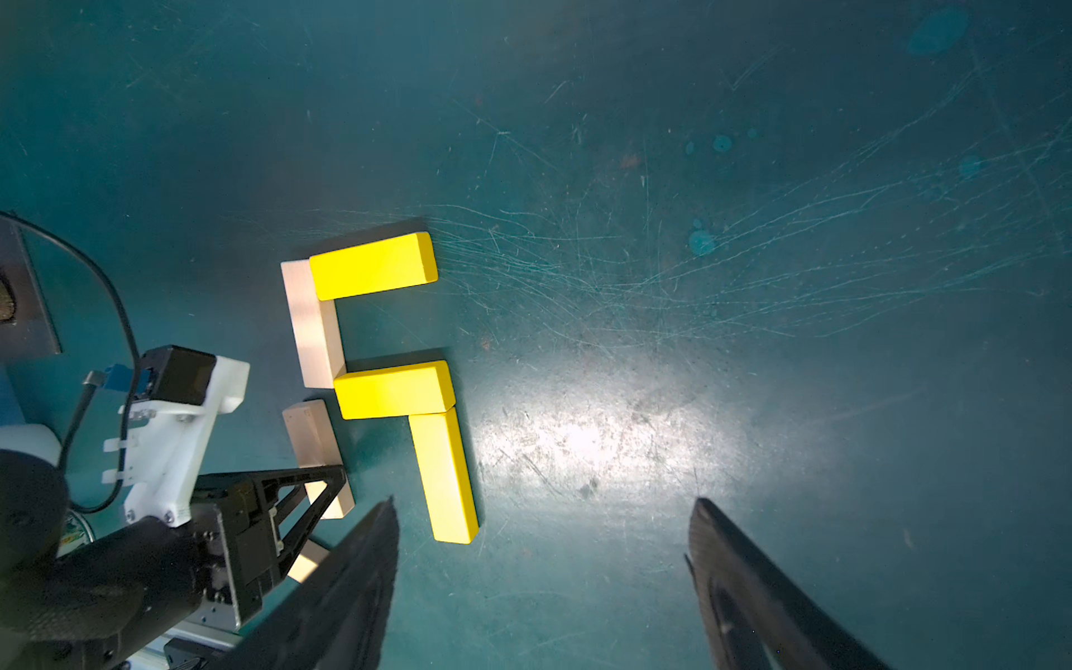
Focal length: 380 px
### For a two-finger grasp, how wide is the yellow bar at (411, 389)?
(A) 0.03 m
(B) 0.23 m
(C) 0.06 m
(D) 0.12 m
(A)

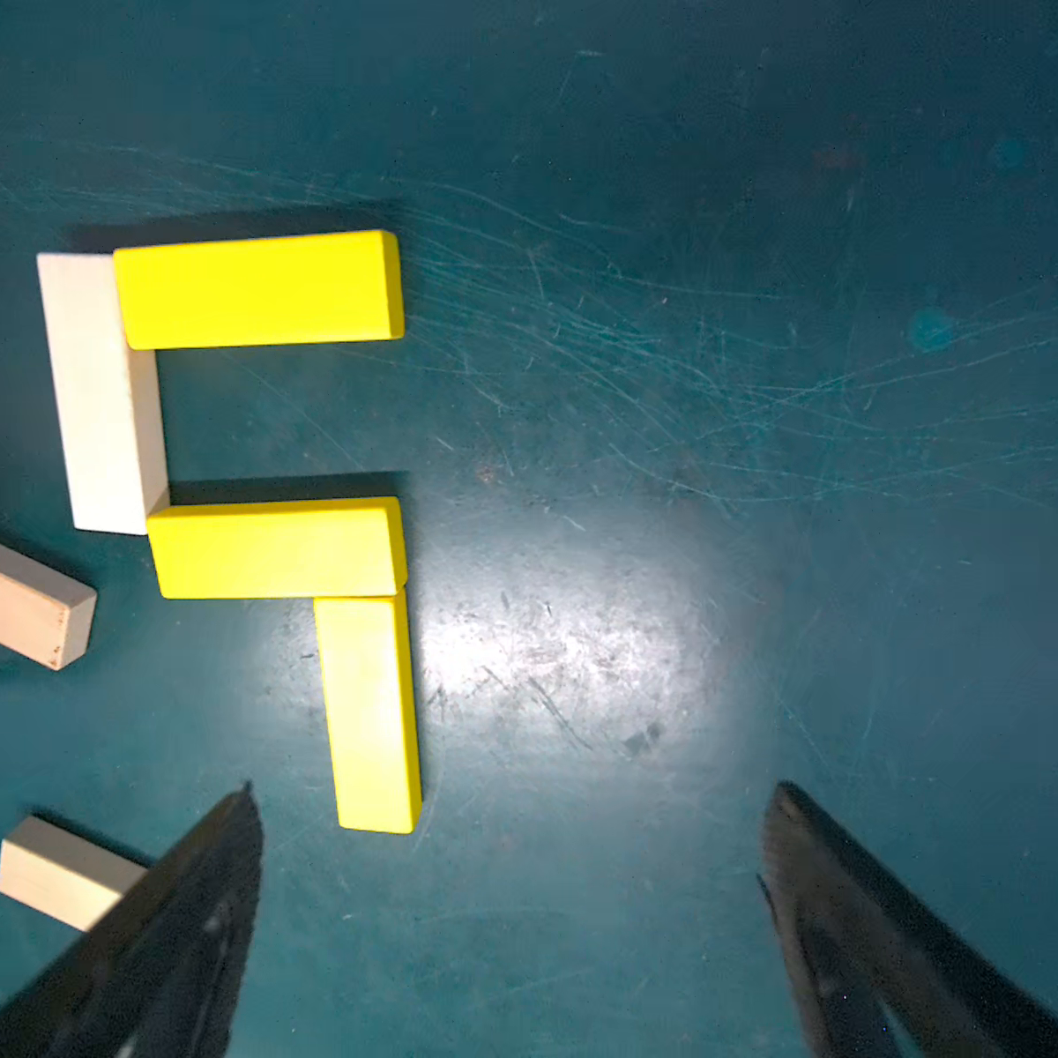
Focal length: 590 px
### For a two-finger grasp, how wide is the yellow building block at (304, 548)?
(A) 0.03 m
(B) 0.05 m
(A)

